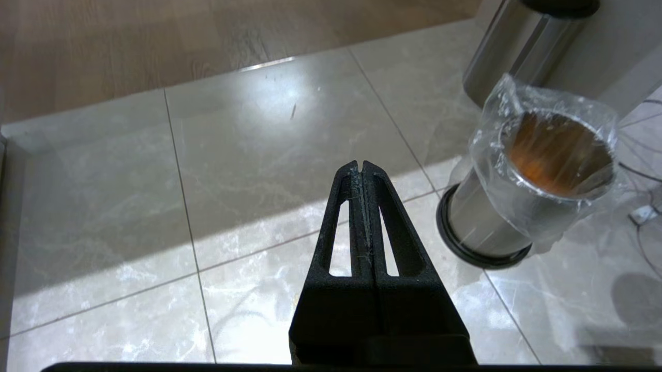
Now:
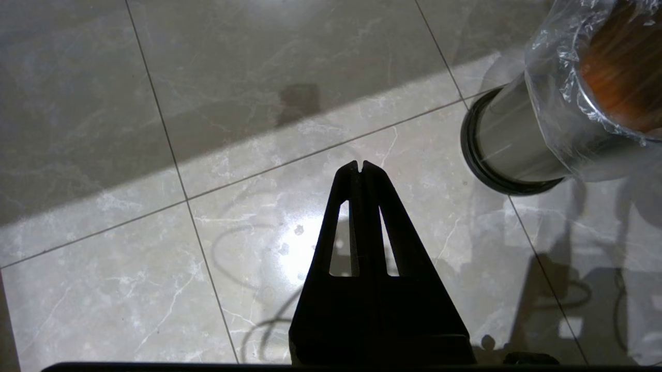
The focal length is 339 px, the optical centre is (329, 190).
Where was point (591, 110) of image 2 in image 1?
[518, 180]
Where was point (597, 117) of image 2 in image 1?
[522, 184]
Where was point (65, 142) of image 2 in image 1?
[99, 221]
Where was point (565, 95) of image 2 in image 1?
[499, 170]
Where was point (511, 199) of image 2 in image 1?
[486, 272]
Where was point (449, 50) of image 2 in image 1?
[420, 154]
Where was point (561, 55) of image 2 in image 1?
[492, 144]
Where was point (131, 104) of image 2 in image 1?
[160, 192]
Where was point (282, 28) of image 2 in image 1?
[288, 138]
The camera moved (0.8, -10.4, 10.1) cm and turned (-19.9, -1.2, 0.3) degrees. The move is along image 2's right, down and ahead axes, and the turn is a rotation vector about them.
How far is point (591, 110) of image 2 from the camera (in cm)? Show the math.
In image 1: (518, 180)
Lens distortion: small
Without the rotation = (518, 180) rotated by (19.9, 1.2, -0.3) degrees = (542, 54)
Shift in y = 54 - 110 = -56 px
Pixels from centre = 54 - 190 = -136 px
Depth = (focal length * move down - pixels from centre * move ahead) / shift = (339 * (-10.4) - (-136) * 10.1) / (-56) = (-3525.6 - (-1373.6)) / (-56) = -2152 / (-56) = 38.4 cm
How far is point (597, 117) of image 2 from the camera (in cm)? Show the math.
In image 1: (522, 184)
Lens distortion: small
Without the rotation = (522, 184) rotated by (19.9, 1.2, -0.3) degrees = (545, 58)
Shift in y = 58 - 117 = -59 px
Pixels from centre = 58 - 190 = -132 px
Depth = (focal length * move down - pixels from centre * move ahead) / shift = (339 * (-10.4) - (-132) * 10.1) / (-59) = (-3525.6 - (-1333.2)) / (-59) = -2192.4 / (-59) = 37.2 cm
